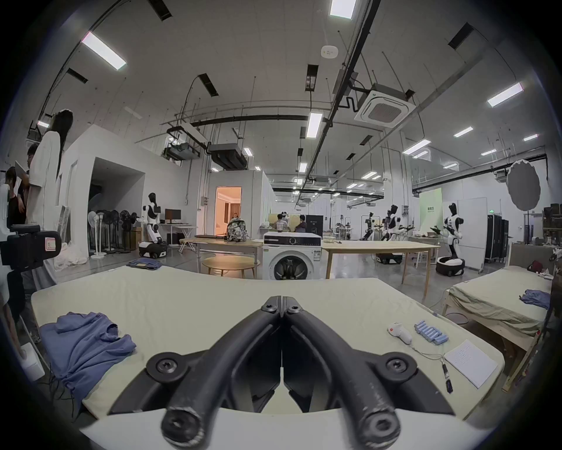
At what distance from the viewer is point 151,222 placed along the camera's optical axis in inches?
126.19

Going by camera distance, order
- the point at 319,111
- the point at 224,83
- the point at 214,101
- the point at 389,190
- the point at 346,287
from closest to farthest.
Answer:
the point at 346,287 < the point at 319,111 < the point at 224,83 < the point at 214,101 < the point at 389,190

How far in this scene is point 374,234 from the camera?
6087 millimetres

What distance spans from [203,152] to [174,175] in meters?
1.520

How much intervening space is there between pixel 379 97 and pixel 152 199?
5.282 m

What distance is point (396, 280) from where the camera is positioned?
8.356ft

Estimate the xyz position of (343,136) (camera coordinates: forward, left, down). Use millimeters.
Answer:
(6945, -3028, -4252)

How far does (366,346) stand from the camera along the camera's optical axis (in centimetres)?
42.4

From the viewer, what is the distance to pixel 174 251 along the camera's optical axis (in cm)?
427.4

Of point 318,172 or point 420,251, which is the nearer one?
point 420,251

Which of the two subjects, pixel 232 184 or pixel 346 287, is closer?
pixel 346 287

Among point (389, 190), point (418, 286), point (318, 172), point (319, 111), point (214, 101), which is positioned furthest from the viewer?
point (318, 172)

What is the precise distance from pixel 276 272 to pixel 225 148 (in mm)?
4898

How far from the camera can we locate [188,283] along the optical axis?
921 mm

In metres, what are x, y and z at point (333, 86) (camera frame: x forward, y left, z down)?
(3.883, -1.668, -4.373)

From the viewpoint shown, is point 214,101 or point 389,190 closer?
point 214,101

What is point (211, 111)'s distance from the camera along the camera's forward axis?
5026mm

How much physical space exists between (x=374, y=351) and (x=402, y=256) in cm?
434.3

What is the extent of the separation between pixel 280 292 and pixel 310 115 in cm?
378.7

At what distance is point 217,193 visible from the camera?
667.9 centimetres

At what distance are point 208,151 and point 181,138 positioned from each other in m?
1.181

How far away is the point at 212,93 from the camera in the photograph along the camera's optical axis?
420.0 cm

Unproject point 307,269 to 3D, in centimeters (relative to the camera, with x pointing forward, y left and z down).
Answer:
(166.7, -27.7, 46.2)
